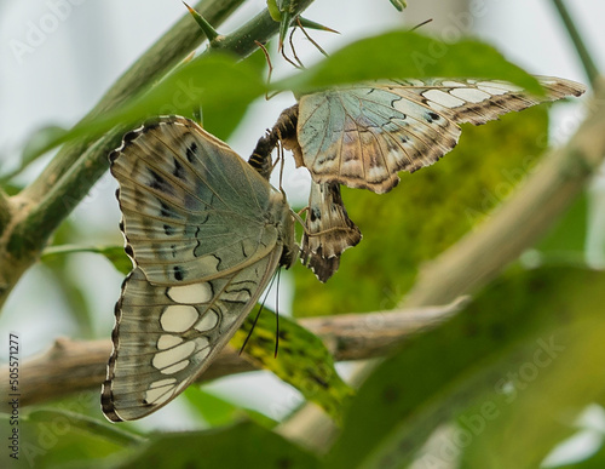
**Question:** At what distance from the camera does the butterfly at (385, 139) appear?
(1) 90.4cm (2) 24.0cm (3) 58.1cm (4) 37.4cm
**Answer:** (2) 24.0cm

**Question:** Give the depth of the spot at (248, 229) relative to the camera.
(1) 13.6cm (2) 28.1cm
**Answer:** (2) 28.1cm

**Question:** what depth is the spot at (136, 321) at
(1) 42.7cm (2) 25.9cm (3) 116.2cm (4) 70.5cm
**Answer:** (2) 25.9cm

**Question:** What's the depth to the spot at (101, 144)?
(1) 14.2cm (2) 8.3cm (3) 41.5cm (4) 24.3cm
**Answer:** (4) 24.3cm

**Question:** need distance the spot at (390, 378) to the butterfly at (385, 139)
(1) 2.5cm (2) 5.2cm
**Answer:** (2) 5.2cm

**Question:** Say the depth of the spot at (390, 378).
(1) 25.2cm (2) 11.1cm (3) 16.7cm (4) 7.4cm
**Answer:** (1) 25.2cm

